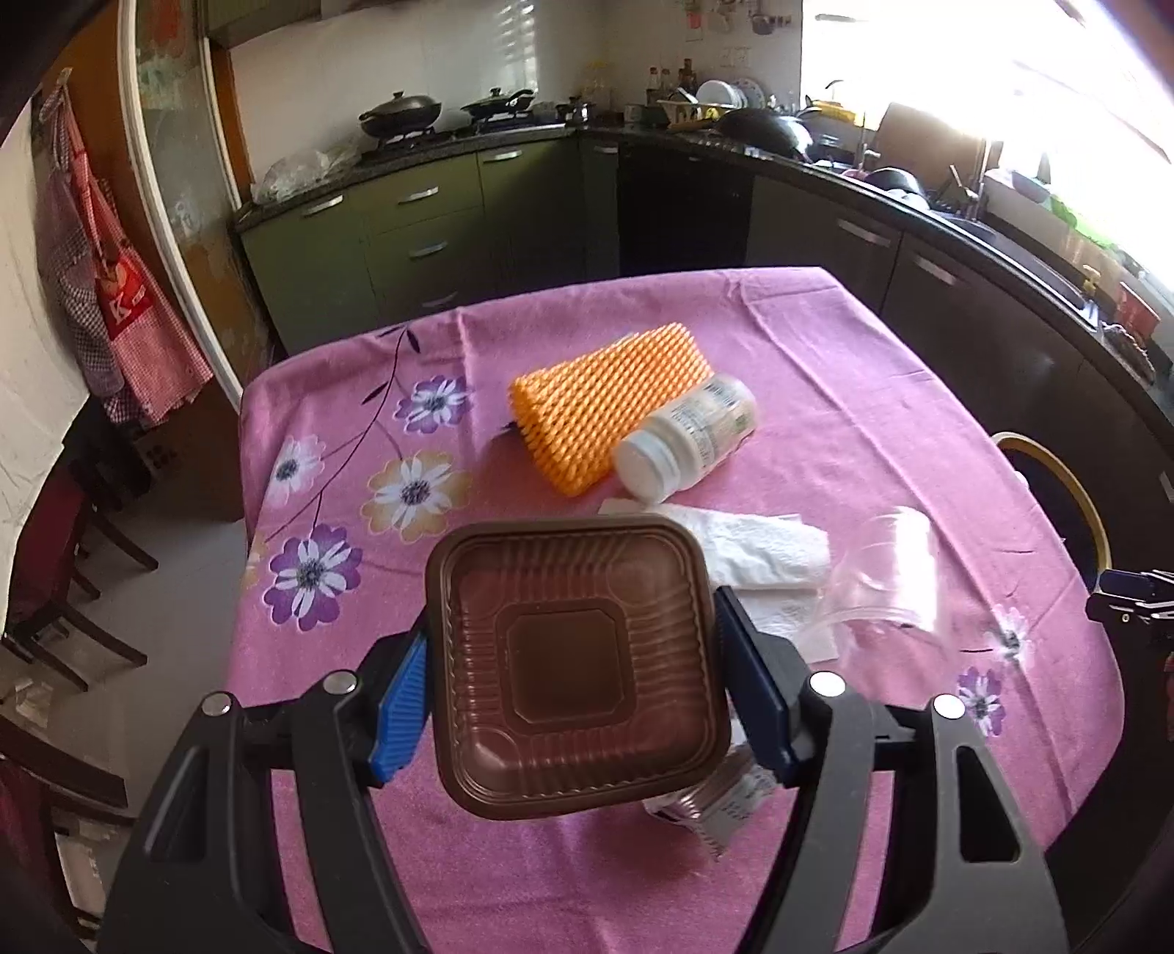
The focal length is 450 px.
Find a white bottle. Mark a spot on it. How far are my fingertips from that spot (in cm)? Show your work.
Where the fingertips would meet: pixel (581, 600), depth ≈ 13.1 cm
White bottle: pixel (683, 441), depth ≈ 22.5 cm
Ahead = object depth - fingertip depth = 22.5 - 13.1 = 9.4 cm
Right of the fingertips ≈ 5.2 cm
Down from the fingertips ≈ -5.6 cm
Distance = √(ahead² + right² + down²) = √(9.4² + 5.2² + (-5.6)²) = 12.1 cm
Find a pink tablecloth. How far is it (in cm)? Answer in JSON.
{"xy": [844, 412], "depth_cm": 29.6}
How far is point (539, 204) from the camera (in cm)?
146.1
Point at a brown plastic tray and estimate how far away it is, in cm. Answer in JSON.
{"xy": [577, 661], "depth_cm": 10.0}
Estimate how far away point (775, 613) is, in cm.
20.1
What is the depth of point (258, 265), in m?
1.102
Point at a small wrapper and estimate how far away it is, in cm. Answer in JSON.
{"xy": [705, 808], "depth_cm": 12.4}
